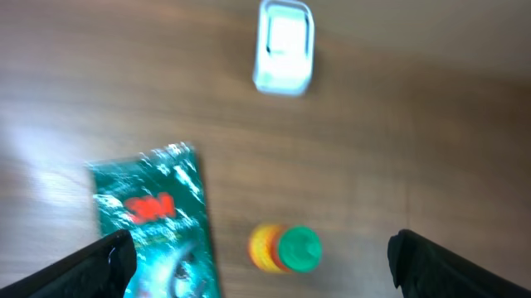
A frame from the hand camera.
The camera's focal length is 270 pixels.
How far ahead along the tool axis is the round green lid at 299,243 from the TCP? 117 millimetres forward.
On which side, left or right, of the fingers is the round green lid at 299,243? The round green lid at 299,243? right.
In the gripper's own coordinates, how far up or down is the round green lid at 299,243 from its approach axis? The gripper should go 118 millimetres down.
